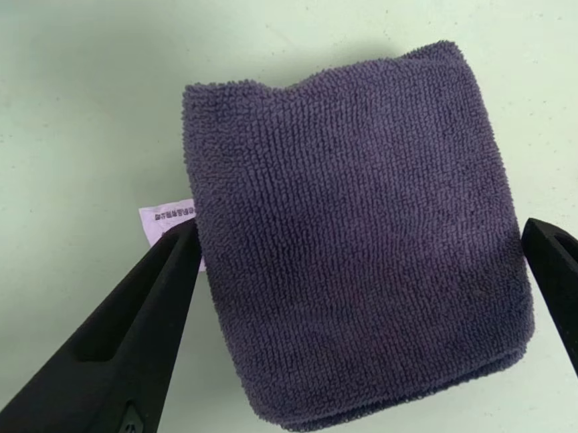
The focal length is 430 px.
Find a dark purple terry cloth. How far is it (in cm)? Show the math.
Pixel: (357, 218)
Opposite edges: (324, 71), (395, 404)
Apparent size = √((395 - 324)² + (404 - 71)²) = 340 px
Real size ≈ 8.6 cm
Distance from the camera = focal length × real size / apparent size = 430 × 8.6 / 340 = 10.9 cm
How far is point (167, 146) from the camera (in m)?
0.151
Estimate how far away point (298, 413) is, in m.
0.112
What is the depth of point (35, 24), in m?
0.147
